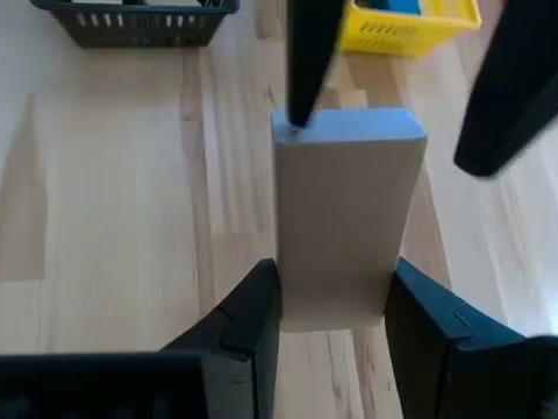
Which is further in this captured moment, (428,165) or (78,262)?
(428,165)

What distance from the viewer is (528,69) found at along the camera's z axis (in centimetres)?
7.2

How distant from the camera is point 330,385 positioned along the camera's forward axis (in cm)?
24.4

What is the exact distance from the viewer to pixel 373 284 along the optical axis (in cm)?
10.2

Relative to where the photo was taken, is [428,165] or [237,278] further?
[428,165]

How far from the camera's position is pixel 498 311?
0.291m

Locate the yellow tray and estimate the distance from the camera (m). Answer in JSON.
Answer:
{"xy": [412, 27], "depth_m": 0.281}

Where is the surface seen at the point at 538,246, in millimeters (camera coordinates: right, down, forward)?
(226, 32, 318)

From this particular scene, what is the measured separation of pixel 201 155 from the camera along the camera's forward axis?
0.854ft

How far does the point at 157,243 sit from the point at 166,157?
0.058 metres

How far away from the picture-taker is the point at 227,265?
0.246 metres

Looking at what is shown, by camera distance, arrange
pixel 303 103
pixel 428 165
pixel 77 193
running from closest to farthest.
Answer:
pixel 303 103 < pixel 77 193 < pixel 428 165

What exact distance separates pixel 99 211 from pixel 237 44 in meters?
0.159

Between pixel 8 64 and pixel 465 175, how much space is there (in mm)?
344

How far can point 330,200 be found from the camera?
0.084 metres

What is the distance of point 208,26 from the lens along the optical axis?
0.249 meters

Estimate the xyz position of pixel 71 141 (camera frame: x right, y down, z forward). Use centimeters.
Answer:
(-13.0, -4.3, 24.1)

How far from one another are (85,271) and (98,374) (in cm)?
21.2
